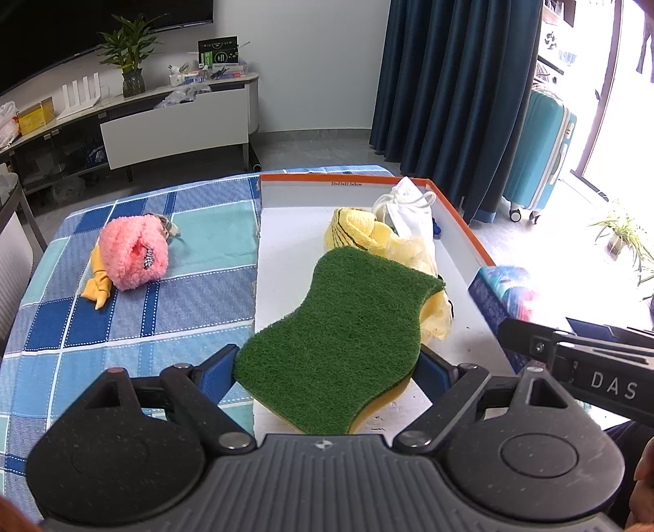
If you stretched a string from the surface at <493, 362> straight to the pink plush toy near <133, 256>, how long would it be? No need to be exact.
roughly 350 mm

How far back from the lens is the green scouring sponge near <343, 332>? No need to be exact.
roughly 139 mm

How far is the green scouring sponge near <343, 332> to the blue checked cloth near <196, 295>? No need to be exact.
roughly 196 mm

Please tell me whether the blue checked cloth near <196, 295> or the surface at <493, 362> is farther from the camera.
the blue checked cloth near <196, 295>

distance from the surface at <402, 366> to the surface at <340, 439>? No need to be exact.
roughly 67 mm

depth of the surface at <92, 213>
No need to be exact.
roughly 382 mm

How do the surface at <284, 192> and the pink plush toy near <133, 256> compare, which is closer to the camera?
the pink plush toy near <133, 256>

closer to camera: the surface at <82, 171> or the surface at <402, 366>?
the surface at <402, 366>

